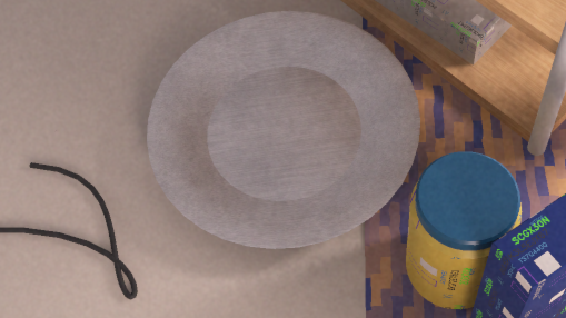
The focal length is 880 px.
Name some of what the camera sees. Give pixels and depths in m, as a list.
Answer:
- plate (284, 129): 0.827 m
- jar (458, 225): 0.623 m
- box (553, 264): 0.560 m

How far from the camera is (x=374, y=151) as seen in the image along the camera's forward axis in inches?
31.58

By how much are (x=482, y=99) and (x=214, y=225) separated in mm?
272

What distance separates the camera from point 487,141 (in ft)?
2.646

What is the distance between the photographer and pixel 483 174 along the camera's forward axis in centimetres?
64.0

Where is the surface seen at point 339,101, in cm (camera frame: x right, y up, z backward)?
(5.4, 5.5, -83.6)

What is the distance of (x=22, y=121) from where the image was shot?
86.5 centimetres

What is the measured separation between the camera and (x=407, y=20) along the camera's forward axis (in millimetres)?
855

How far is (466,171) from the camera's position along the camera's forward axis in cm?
64.2

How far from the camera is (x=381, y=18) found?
86.3 cm

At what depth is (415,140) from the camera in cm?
78.8

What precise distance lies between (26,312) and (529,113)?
48.1 cm

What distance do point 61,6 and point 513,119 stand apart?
1.576ft

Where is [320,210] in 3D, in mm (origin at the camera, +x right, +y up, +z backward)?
(33, -45, -778)
